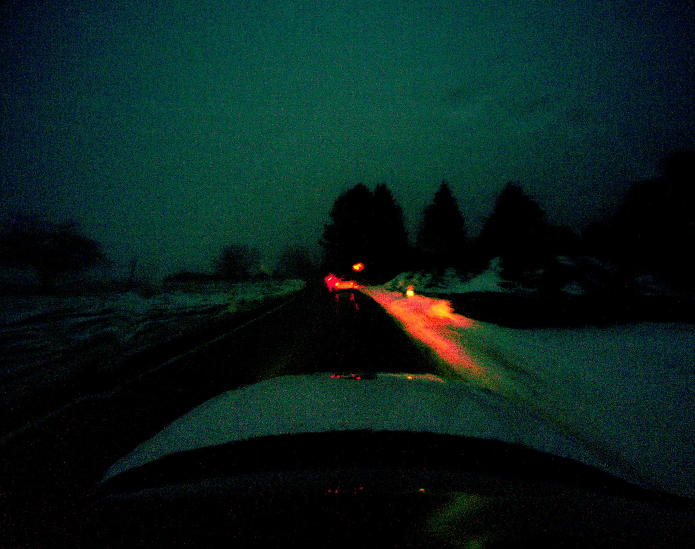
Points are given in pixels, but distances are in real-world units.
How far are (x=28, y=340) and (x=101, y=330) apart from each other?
1334 millimetres

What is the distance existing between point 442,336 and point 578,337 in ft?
14.0

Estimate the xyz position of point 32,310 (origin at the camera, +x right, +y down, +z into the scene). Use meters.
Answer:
(-14.27, 1.63, 11.58)

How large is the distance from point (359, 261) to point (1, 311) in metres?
26.2

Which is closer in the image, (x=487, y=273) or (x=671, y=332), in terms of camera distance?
(x=671, y=332)

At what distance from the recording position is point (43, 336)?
675 centimetres

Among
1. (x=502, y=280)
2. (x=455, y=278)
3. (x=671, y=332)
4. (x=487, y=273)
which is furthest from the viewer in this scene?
(x=455, y=278)

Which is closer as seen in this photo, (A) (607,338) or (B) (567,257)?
(A) (607,338)

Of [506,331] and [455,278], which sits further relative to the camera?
[455,278]

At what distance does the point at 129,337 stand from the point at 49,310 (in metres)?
8.58

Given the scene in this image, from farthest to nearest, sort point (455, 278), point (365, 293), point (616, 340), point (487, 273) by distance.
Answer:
point (455, 278) > point (365, 293) > point (487, 273) > point (616, 340)

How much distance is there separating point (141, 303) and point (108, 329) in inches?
309

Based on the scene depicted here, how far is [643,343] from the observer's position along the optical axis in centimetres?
637

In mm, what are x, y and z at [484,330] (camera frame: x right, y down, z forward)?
(3495, 1485, 6855)

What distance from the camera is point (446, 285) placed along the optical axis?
20.6 metres

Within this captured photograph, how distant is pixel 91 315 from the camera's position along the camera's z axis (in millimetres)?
10050

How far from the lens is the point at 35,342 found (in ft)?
20.0

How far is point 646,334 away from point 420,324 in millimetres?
6194

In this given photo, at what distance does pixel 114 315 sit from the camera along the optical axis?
34.0ft

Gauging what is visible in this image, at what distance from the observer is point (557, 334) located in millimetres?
7013

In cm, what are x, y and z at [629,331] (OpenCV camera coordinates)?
(794, 165, 745)

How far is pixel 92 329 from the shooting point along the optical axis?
7.63 metres

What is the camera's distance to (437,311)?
25.0 feet
